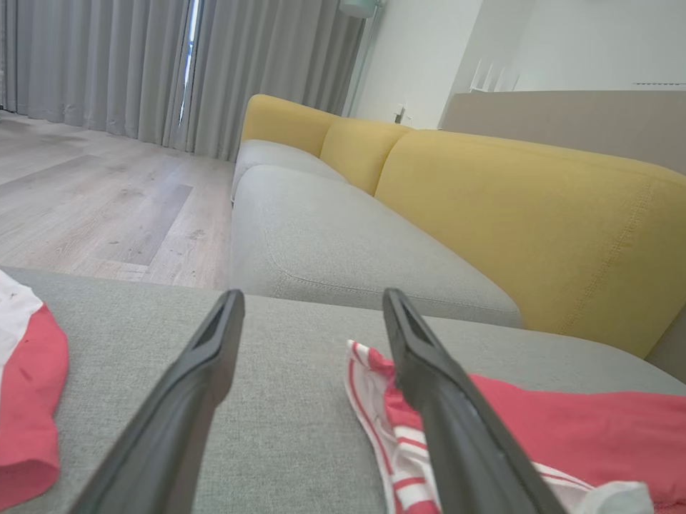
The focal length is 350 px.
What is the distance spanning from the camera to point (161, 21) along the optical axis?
2794 millimetres

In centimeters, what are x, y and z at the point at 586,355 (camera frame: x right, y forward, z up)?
(34.5, 51.2, -14.0)

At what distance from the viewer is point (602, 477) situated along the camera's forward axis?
23.7 cm

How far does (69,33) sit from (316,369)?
3.748m

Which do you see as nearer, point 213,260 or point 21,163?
point 213,260

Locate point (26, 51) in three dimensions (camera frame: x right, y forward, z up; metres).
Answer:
(-2.534, 2.544, 1.668)

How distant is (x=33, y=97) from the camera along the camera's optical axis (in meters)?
2.658

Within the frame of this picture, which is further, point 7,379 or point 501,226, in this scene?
point 501,226

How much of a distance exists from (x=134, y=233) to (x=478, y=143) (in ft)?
4.095

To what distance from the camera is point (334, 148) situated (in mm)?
2377

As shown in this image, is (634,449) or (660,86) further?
(660,86)

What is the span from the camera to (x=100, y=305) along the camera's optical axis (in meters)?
0.278

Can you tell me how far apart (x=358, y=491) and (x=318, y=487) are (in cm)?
2.3

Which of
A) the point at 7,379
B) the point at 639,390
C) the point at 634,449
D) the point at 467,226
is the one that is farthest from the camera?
the point at 467,226

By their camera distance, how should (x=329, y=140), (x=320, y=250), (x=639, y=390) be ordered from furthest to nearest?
(x=329, y=140), (x=320, y=250), (x=639, y=390)

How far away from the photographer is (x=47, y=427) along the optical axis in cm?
15.1

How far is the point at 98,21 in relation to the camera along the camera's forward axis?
2665mm

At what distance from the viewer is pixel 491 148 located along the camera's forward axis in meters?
1.050

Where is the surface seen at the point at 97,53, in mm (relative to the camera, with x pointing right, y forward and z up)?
(-2036, 2733, 1709)

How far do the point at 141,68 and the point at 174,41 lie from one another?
1.214ft

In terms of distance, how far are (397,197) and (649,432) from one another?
1.231 m

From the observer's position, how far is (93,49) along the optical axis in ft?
8.906

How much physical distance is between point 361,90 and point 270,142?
1.067 m
